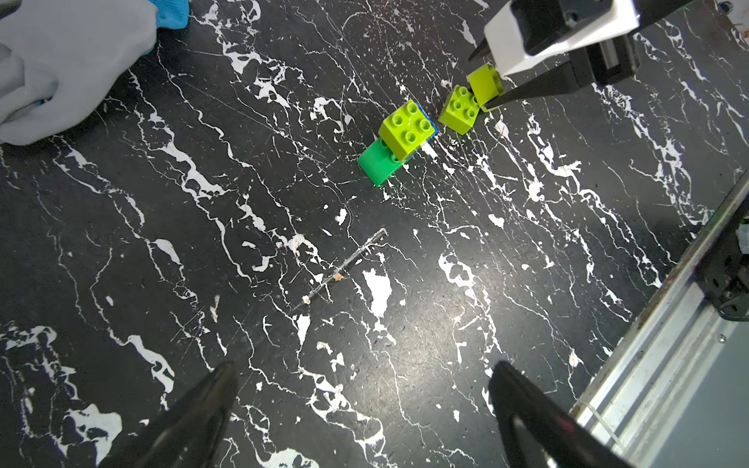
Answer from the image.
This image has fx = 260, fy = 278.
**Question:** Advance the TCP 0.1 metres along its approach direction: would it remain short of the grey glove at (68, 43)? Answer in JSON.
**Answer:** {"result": true}

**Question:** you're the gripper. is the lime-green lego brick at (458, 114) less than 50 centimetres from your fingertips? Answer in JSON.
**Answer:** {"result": true}

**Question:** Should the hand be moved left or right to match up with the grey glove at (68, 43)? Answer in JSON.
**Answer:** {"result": "left"}

